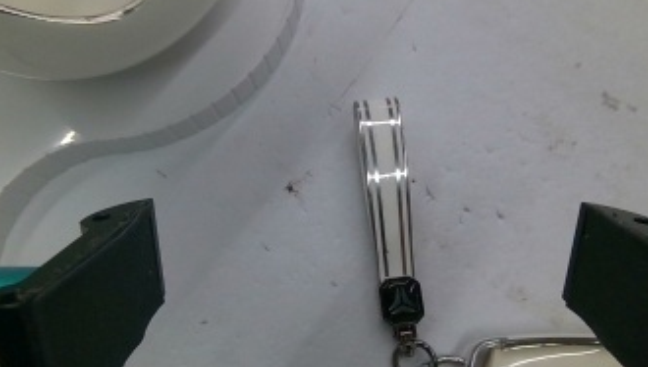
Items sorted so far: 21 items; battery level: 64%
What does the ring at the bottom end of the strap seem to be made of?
It seems to be made of metal.
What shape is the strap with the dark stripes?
It is a long, narrow loop.
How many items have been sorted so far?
21 items
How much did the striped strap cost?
The photo gives no way to tell what the strap cost.
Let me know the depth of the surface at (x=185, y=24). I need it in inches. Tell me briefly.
Roughly 6.0 inches.
